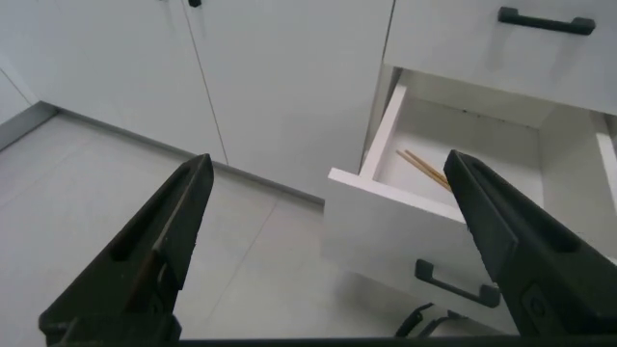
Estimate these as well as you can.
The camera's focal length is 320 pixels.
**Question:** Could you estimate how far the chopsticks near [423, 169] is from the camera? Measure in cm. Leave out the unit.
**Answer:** 57.0

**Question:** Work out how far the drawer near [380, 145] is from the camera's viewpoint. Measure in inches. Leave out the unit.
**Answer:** 16.7

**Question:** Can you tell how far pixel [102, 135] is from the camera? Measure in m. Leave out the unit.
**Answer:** 1.077

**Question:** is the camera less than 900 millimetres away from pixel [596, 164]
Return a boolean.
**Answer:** true

